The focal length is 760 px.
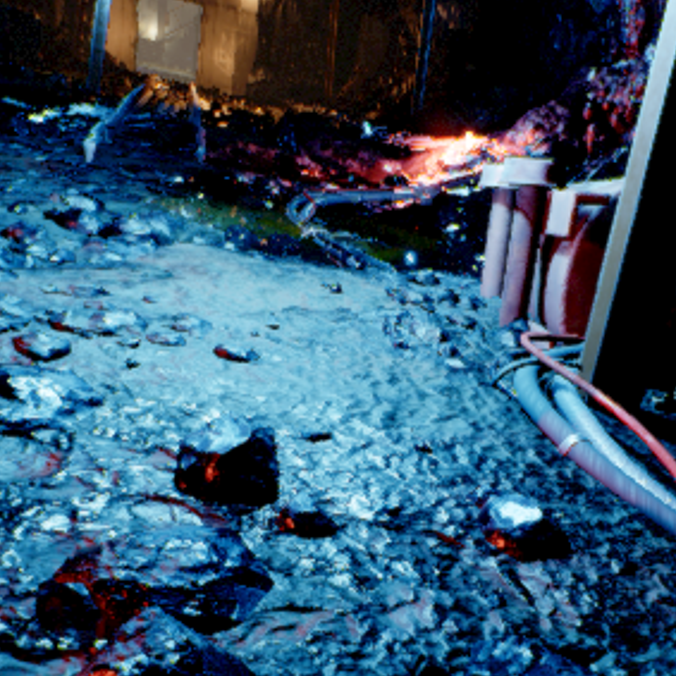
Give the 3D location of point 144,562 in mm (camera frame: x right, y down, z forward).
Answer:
(-303, 359, 1182)

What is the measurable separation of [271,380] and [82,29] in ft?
73.1

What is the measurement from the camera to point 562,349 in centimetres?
276

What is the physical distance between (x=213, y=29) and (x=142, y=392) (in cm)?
2524

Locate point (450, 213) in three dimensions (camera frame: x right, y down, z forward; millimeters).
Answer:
(1054, -1068, 7282)

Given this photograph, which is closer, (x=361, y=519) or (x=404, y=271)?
(x=361, y=519)

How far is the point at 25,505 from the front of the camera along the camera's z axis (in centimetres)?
138

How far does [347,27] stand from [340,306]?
22.9m

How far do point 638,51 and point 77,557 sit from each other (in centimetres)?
916

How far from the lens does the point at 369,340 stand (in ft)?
9.22

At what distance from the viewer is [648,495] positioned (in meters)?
1.79

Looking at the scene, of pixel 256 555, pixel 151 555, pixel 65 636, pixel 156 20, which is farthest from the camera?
pixel 156 20

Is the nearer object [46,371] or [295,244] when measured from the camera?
[46,371]

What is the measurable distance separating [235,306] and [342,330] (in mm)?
406

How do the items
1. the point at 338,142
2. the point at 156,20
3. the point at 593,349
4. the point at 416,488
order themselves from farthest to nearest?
1. the point at 156,20
2. the point at 338,142
3. the point at 593,349
4. the point at 416,488

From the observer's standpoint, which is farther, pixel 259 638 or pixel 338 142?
pixel 338 142

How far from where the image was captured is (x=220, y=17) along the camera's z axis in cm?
2517

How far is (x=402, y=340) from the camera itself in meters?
2.90

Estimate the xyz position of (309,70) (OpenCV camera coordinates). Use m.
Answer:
(-0.73, -7.63, 24.82)

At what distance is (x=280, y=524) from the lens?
145cm

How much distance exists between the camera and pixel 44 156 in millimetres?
5728

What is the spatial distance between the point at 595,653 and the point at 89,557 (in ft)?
2.80

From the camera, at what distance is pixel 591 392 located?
2.27 meters
